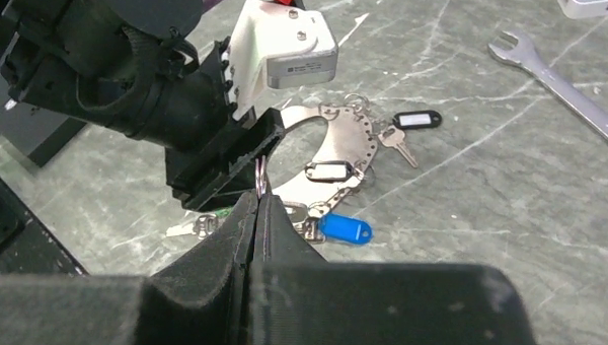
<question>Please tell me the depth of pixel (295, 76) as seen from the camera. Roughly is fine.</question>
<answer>about 0.25 metres</answer>
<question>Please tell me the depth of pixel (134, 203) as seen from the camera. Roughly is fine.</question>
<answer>about 0.46 metres</answer>
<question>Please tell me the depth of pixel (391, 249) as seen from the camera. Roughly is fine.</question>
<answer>about 0.40 metres</answer>
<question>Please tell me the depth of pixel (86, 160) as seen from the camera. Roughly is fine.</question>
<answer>about 0.49 metres</answer>
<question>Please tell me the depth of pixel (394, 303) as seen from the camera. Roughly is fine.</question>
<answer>about 0.03 metres</answer>
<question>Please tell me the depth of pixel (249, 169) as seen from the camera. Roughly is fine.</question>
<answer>about 0.31 metres</answer>
